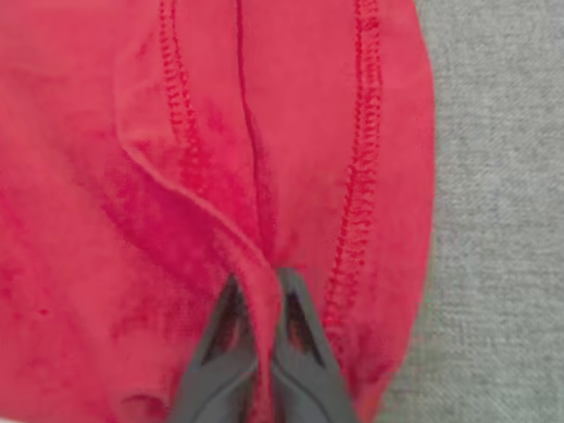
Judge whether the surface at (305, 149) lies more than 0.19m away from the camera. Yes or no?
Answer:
no
